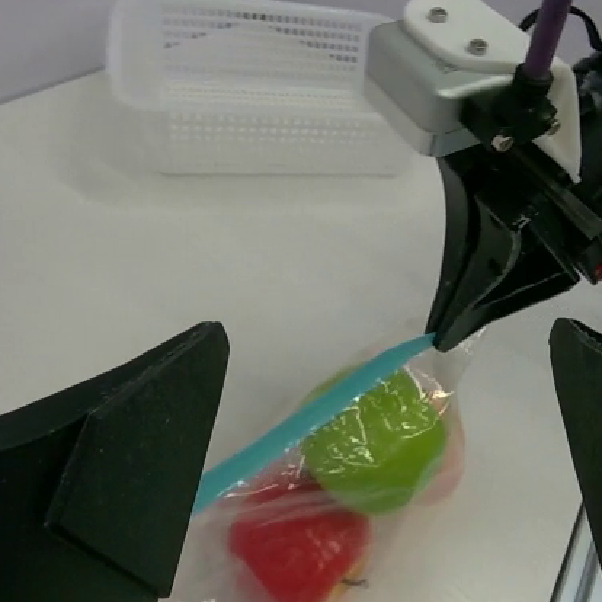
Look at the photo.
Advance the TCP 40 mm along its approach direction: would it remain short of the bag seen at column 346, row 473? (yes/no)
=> no
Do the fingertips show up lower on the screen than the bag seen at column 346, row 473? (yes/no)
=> no
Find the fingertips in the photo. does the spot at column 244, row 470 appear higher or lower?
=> lower
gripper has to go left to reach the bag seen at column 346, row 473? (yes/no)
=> yes
